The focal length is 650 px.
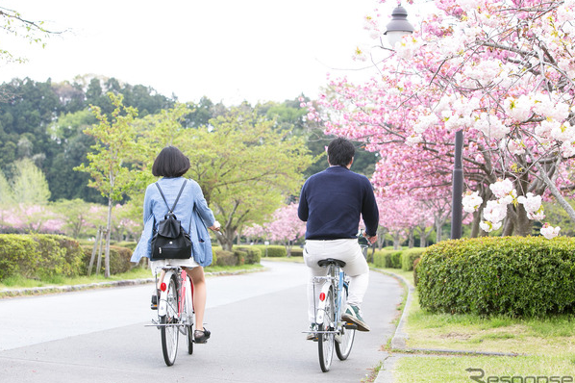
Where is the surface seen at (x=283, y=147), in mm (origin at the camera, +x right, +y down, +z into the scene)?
(-208, -2101, 31334)

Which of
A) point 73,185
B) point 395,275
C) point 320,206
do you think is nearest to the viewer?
point 320,206

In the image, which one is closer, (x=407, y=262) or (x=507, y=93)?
(x=507, y=93)

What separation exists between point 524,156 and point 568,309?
17.3ft

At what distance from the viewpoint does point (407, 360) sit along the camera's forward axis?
234 inches

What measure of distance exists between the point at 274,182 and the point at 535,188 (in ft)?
62.9

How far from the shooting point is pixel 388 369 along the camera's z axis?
17.9 feet

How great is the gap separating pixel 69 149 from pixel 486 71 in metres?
78.2

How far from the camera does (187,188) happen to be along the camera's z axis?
5.74 metres

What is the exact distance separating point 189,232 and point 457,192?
573 centimetres

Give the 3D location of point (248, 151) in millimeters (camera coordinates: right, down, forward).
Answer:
(-1767, -1811, 29596)

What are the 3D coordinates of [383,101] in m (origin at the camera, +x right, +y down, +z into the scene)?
(2.23, -2.09, 15.24)

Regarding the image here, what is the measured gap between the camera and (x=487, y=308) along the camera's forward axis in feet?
26.9

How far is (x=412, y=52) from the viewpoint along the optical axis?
7.31m

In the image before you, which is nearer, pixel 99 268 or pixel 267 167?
pixel 99 268

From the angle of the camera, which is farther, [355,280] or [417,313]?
[417,313]

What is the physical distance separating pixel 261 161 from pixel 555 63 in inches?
932

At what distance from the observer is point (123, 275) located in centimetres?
1788

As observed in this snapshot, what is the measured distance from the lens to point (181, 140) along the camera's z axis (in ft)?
88.3

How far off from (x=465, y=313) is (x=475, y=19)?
3.74 meters

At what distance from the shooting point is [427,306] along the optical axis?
374 inches

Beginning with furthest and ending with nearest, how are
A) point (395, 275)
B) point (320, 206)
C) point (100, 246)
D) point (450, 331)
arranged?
point (395, 275) > point (100, 246) > point (450, 331) > point (320, 206)

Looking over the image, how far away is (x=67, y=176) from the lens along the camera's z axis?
2990 inches
